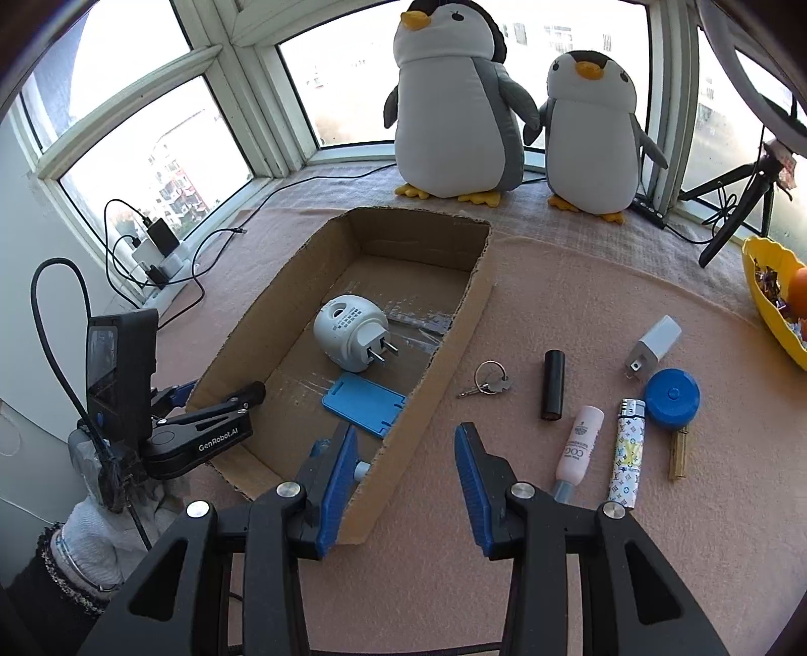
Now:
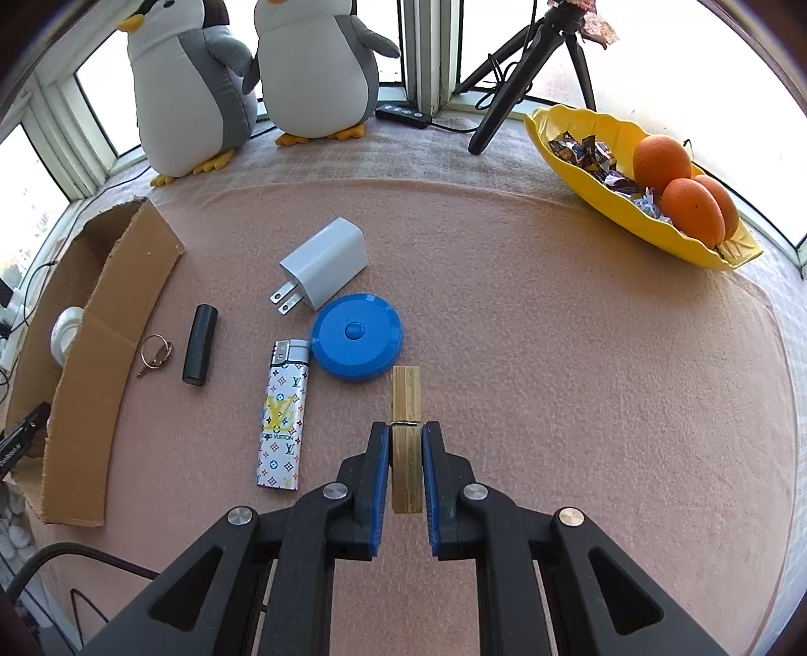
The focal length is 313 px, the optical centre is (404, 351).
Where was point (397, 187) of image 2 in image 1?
[668, 289]
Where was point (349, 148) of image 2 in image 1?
[618, 233]
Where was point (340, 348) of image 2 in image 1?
[669, 413]
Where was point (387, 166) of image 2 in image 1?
[654, 264]
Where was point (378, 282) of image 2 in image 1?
[673, 367]
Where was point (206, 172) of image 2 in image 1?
[476, 205]
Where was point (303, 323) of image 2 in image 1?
[633, 387]
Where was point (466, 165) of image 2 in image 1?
[700, 277]
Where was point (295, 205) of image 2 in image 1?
[600, 279]
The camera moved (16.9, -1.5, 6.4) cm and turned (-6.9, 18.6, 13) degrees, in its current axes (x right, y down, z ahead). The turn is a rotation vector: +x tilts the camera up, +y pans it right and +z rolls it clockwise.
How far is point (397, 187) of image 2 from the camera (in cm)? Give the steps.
Same point in image 1: (668, 289)
Lens distortion: too large to triangulate
Depth by eye ≈ 22.9 cm
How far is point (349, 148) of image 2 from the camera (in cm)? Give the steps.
Same point in image 1: (618, 233)
Lens distortion: too large to triangulate
Depth by eye ≈ 26.5 cm
